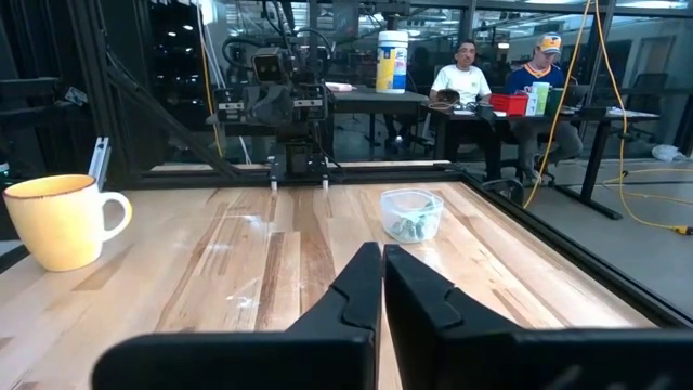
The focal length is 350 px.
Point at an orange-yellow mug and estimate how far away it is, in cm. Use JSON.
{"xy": [54, 204], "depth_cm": 39.8}
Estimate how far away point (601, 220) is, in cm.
262.8
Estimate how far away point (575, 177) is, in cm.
334.1
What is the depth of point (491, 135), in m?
2.798
